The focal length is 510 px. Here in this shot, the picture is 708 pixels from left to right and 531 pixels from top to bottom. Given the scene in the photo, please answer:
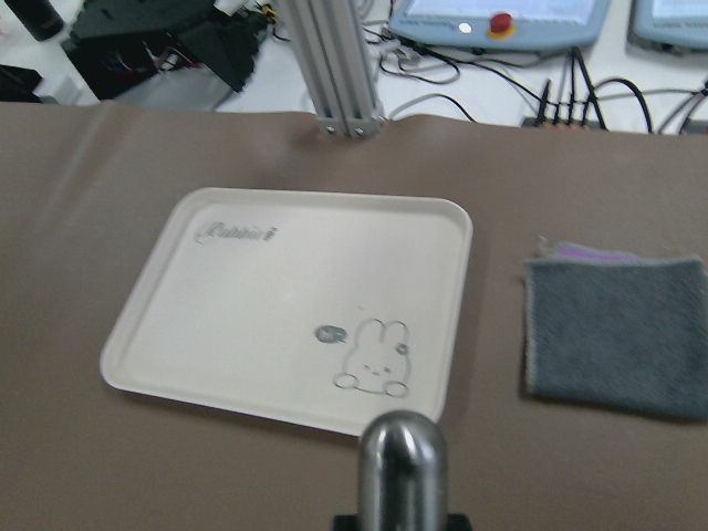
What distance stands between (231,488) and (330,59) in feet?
1.232

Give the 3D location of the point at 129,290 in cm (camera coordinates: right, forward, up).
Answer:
(-22.5, 51.1, -2.6)

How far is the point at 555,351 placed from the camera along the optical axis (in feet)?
1.223

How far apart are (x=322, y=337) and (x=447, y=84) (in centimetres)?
44.7

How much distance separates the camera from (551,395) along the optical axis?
36.3 centimetres

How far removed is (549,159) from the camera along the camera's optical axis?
0.475m

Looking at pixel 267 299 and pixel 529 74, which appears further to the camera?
pixel 529 74

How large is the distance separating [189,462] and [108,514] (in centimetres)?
7.2

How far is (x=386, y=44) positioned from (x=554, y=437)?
0.636 m

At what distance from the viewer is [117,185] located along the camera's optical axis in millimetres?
597

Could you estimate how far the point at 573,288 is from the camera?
395mm

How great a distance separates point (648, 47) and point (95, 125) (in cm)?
73.4

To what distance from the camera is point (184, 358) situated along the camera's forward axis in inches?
17.86

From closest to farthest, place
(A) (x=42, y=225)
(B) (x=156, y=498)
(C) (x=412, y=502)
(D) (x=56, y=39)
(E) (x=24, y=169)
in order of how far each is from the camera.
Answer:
(C) (x=412, y=502)
(B) (x=156, y=498)
(A) (x=42, y=225)
(E) (x=24, y=169)
(D) (x=56, y=39)

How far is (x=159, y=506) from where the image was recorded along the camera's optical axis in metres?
0.391

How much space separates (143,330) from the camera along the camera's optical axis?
1.571 ft

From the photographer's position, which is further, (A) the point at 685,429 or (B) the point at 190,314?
(B) the point at 190,314

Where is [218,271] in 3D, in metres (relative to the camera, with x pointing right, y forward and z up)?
(-0.133, 0.496, -0.007)

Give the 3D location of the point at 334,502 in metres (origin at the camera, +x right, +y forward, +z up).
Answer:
(-0.015, 0.364, -0.170)

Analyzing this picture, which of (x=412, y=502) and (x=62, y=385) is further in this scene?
(x=62, y=385)

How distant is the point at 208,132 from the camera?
2.001ft

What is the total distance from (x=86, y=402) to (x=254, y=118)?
35.1 centimetres

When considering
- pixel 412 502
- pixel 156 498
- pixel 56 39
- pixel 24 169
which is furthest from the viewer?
pixel 56 39
